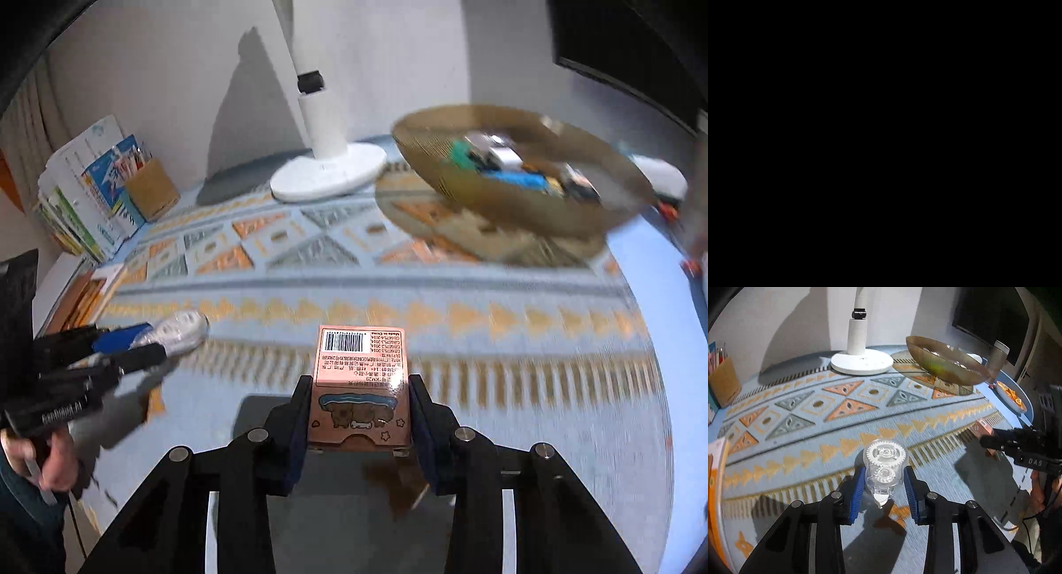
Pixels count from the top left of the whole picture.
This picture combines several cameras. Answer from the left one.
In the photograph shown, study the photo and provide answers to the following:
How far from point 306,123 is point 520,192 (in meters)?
0.299

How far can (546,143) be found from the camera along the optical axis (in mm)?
237

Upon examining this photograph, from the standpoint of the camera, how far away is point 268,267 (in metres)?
0.233

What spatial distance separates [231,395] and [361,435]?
107mm

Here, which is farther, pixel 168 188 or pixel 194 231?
pixel 168 188

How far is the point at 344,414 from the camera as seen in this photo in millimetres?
100

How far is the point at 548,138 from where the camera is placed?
0.231m

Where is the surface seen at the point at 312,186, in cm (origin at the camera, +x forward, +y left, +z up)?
(28.3, 5.0, 14.3)

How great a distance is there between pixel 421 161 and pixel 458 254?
2.99 inches

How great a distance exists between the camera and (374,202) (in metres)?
0.264

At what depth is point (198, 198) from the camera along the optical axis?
1.398 ft

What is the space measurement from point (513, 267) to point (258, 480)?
202 mm

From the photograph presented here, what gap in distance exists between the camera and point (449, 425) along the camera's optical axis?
8.1cm

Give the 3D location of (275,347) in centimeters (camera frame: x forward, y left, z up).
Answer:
(17.8, 5.5, -2.4)

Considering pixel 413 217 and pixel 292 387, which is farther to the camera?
pixel 413 217

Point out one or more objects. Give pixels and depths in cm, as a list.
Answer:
- pink card box (360, 389): 10.5 cm

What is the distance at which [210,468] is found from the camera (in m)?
0.063

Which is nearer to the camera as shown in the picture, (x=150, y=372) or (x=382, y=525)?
(x=382, y=525)
